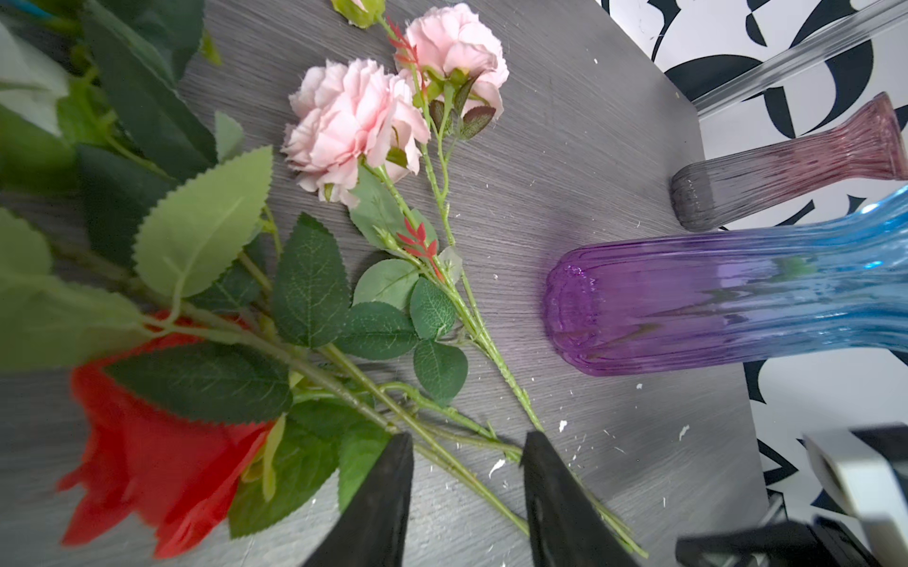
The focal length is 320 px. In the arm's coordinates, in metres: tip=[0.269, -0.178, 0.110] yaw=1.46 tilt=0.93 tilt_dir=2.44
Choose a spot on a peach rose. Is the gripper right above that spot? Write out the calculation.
Peach rose: pixel (351, 103)
Going straight down, the gripper lands at: (374, 422)
Gap right in the image ≈ -0.030 m
Gap up in the image ≈ 0.132 m
Image right, in the arm's axes = (cos(yaw), sin(yaw)) = (cos(1.46), sin(1.46)) = (0.111, 0.994)
Image up, in the arm's axes = (-sin(yaw), cos(yaw)) = (-0.994, 0.111)
Move = gap right × image right + gap up × image up = -0.030 × (0.111, 0.994) + 0.132 × (-0.994, 0.111) = (-0.135, -0.015) m
Goal = tip + move = (0.269, -0.178) + (-0.135, -0.015) = (0.134, -0.193) m
Distance to move = √((-0.135)² + (-0.015)²) = 0.136 m
Lined up (within 0.02 m)? 0.136 ≥ 0.02, so no
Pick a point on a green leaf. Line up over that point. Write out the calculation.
Green leaf: pixel (310, 300)
Going straight down, the gripper lands at: (374, 422)
Gap right in the image ≈ -0.034 m
Gap up in the image ≈ 0.050 m
Image right, in the arm's axes = (cos(yaw), sin(yaw)) = (cos(1.46), sin(1.46)) = (0.111, 0.994)
Image up, in the arm's axes = (-sin(yaw), cos(yaw)) = (-0.994, 0.111)
Move = gap right × image right + gap up × image up = -0.034 × (0.111, 0.994) + 0.050 × (-0.994, 0.111) = (-0.053, -0.028) m
Goal = tip + move = (0.269, -0.178) + (-0.053, -0.028) = (0.216, -0.206) m
Distance to move = √((-0.053)² + (-0.028)²) = 0.060 m
Lined up before moving (within 0.02 m)? 0.060 ≥ 0.02, so no
